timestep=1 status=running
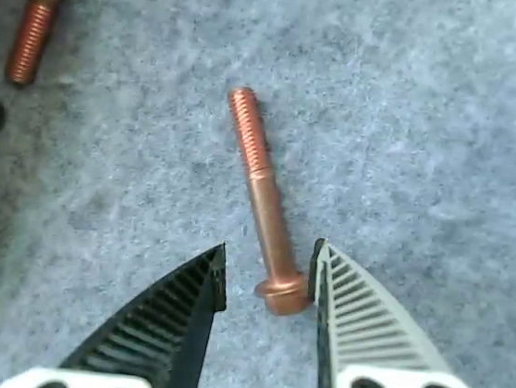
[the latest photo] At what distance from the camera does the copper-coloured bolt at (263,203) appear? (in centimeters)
13.6 cm
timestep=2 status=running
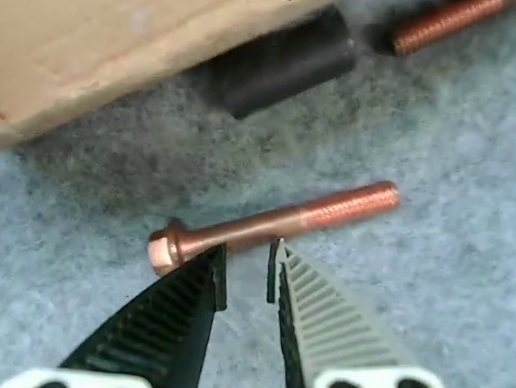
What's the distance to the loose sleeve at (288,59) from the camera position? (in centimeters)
10.2 cm
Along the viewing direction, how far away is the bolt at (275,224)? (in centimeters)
12.8 cm
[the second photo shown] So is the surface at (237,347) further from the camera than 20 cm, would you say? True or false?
False
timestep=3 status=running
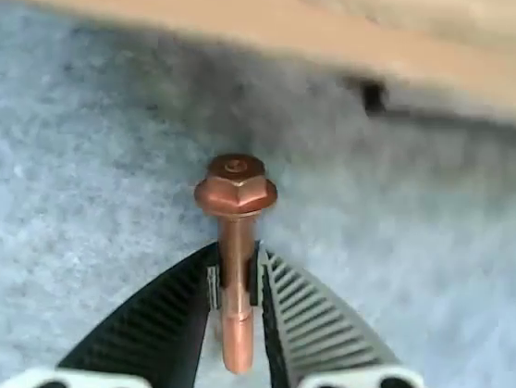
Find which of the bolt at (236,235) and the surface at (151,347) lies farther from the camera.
The bolt at (236,235)
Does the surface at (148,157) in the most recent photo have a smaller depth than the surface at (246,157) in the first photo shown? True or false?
True
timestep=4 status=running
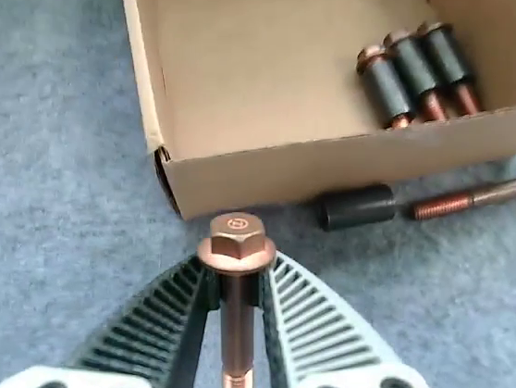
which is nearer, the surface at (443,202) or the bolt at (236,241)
The bolt at (236,241)
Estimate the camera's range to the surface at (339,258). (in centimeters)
20.3 cm
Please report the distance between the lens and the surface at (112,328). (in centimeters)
8.8 cm
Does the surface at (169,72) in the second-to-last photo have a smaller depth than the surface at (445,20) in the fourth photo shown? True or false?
True
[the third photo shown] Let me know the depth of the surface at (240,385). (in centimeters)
15.2 cm
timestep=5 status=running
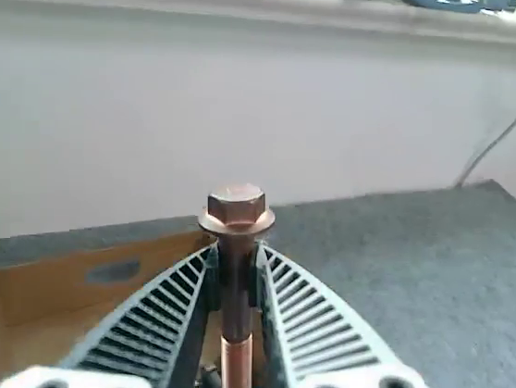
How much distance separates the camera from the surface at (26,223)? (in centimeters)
42.9 cm
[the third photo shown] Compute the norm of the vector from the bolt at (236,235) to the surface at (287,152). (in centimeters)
2.6 cm
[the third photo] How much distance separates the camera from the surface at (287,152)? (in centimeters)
10.8 cm
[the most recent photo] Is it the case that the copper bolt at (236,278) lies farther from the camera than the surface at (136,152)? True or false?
False
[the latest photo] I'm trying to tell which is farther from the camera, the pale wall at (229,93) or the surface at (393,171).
The surface at (393,171)
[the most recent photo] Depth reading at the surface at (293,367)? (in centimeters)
8.0 cm
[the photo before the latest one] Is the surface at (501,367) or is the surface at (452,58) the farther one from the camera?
The surface at (452,58)
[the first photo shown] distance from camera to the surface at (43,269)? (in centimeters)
15.5 cm
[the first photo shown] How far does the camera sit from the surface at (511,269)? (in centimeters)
14.1 cm
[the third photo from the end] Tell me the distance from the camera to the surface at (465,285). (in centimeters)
12.6 cm
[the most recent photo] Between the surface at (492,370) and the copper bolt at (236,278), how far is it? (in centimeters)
37.3 cm
